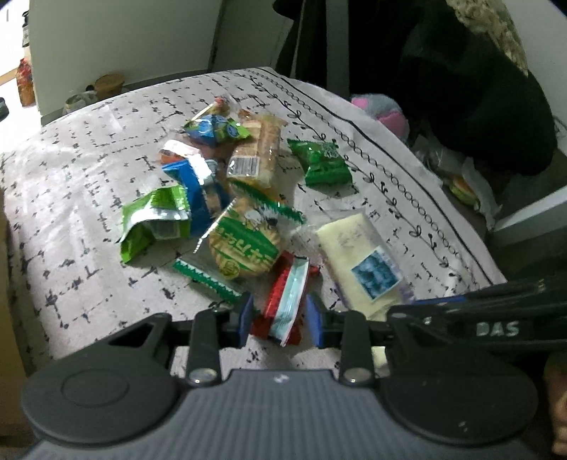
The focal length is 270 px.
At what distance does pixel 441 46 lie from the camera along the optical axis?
241mm

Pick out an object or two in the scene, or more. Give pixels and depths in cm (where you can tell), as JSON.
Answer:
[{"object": "green pouch", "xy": [152, 219], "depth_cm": 15.6}, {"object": "blue packet", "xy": [198, 188], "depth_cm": 17.6}, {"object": "round green rice cracker packet", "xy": [245, 241], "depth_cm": 17.1}, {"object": "clear cracker pack", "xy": [253, 152]}, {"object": "pink plush toy", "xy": [383, 113], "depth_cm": 30.7}, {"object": "patterned white cloth", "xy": [89, 198], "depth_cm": 17.8}]

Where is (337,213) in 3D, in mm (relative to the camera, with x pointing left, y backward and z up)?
(-50, -228, 20)

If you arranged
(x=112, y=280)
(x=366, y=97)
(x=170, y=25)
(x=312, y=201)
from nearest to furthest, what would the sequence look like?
(x=112, y=280) < (x=312, y=201) < (x=366, y=97) < (x=170, y=25)

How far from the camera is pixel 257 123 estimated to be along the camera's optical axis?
22.7cm

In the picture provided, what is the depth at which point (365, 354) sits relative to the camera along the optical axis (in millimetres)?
69

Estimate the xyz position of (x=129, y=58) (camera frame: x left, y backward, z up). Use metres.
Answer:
(0.683, -0.838, 0.805)

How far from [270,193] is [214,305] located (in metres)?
0.10

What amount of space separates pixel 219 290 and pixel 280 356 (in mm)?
57

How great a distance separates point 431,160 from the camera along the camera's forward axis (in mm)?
373

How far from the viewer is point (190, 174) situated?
180 mm

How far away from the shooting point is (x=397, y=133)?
314 mm

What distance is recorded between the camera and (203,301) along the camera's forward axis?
16.3 centimetres

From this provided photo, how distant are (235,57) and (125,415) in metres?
1.36

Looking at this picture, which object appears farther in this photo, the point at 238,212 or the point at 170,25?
the point at 170,25

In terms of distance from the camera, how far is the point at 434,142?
0.37 meters

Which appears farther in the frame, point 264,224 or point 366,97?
point 366,97

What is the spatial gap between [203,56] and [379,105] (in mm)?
1237
